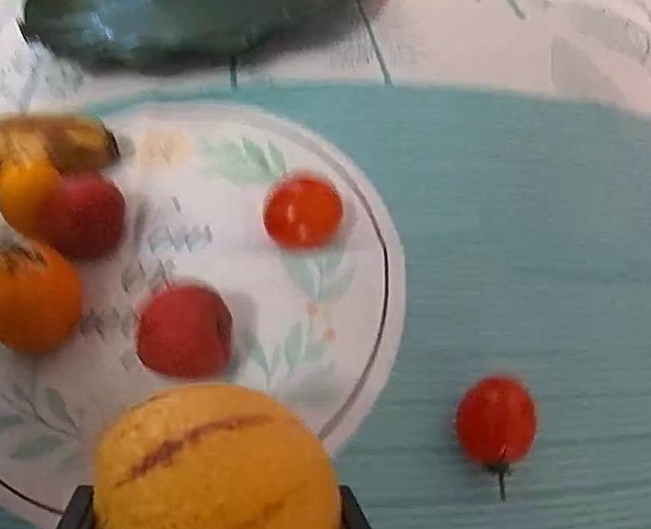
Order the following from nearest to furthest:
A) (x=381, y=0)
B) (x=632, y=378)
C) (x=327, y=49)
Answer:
(x=632, y=378) < (x=327, y=49) < (x=381, y=0)

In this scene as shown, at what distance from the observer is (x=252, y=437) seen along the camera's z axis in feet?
0.308

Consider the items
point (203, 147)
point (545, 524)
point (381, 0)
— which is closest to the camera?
point (545, 524)

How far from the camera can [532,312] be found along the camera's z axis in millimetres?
188

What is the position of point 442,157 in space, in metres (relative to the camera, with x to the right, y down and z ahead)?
(0.055, -0.050, 0.231)

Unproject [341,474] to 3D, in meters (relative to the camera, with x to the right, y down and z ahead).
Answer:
(0.007, 0.065, 0.153)

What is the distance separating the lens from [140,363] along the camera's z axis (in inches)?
6.74

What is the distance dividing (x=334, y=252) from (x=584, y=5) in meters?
0.334

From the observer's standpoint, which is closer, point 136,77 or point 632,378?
point 632,378

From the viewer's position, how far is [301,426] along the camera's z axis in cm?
10.4

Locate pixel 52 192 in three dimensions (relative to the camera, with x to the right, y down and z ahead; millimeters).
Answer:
(-104, -32, 181)

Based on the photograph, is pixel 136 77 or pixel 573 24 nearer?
pixel 136 77

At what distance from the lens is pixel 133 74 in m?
0.267

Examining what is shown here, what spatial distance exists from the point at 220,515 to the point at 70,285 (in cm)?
11.4

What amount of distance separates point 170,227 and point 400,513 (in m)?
0.140

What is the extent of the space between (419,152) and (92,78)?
188 mm

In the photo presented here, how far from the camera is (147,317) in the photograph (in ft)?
0.498

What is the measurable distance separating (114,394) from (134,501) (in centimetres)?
9.1

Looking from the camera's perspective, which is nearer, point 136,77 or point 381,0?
point 136,77

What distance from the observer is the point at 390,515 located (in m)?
0.147

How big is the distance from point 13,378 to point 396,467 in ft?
0.472

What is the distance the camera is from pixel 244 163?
0.737 ft

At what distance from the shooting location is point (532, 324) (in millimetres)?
186
